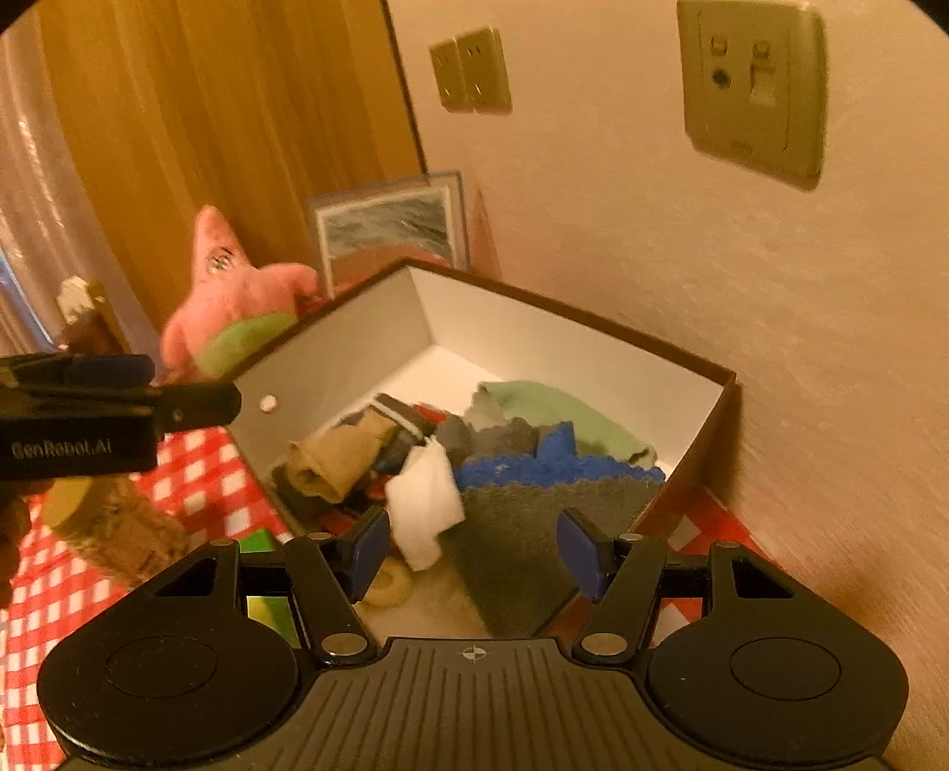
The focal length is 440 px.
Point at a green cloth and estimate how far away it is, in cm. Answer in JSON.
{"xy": [541, 405], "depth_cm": 36.9}
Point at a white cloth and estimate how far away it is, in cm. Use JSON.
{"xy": [423, 496], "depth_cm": 29.8}
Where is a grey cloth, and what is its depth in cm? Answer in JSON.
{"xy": [512, 571], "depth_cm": 24.5}
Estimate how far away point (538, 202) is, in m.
0.387
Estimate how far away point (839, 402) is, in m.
0.175
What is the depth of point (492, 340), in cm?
41.3
